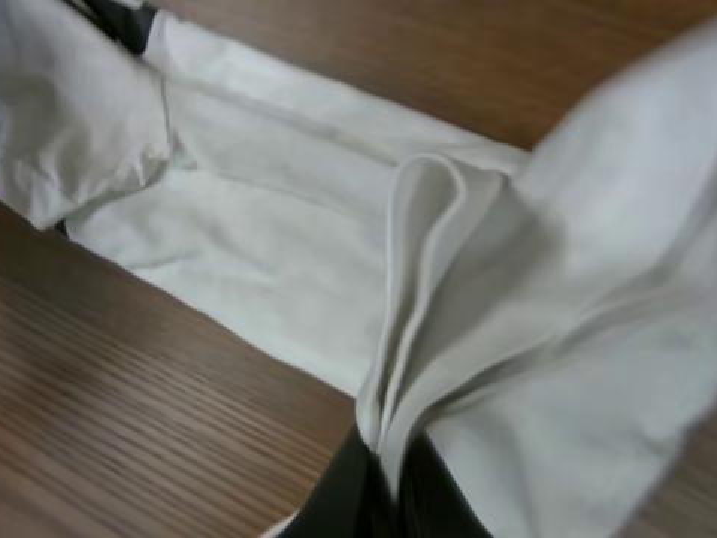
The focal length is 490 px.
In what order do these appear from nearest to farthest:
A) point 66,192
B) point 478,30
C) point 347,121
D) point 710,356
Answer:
point 710,356
point 478,30
point 347,121
point 66,192

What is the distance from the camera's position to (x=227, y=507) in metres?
0.279

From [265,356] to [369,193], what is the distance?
10.5cm

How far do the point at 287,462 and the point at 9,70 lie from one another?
0.258 metres

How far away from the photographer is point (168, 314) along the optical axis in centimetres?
27.8

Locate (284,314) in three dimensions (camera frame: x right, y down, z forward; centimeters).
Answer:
(-3.7, 2.3, 24.5)

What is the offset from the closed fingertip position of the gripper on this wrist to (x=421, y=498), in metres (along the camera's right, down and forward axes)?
(0.003, -0.005, -0.032)

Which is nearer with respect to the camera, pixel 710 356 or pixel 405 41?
pixel 710 356

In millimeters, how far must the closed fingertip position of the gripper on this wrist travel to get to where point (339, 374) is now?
146

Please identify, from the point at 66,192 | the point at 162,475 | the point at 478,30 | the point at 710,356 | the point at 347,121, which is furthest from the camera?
the point at 162,475

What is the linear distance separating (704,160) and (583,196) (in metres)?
0.049

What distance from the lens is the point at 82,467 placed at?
306 millimetres

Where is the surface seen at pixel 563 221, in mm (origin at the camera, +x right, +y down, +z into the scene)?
(84, -19, 192)

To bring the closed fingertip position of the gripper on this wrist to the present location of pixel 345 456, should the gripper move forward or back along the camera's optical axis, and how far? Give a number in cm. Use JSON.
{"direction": "back", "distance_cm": 1.9}

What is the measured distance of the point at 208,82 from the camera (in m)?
0.257

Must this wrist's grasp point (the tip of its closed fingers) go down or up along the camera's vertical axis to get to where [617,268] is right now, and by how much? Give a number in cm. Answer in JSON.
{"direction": "up", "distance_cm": 3.5}

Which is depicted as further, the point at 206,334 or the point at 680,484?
the point at 206,334

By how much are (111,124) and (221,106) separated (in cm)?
6.1

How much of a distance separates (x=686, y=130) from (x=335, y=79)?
156 mm

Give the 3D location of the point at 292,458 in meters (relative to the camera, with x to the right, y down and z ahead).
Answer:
(-0.036, 0.102, 0.265)

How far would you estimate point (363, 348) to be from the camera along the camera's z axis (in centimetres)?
23.1

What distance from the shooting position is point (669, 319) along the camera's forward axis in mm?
191

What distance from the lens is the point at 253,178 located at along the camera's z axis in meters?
0.246

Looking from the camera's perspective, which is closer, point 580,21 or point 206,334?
point 580,21

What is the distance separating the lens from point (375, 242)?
0.746ft

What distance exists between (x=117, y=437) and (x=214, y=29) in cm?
23.9

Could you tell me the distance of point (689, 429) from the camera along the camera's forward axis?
20.5 centimetres
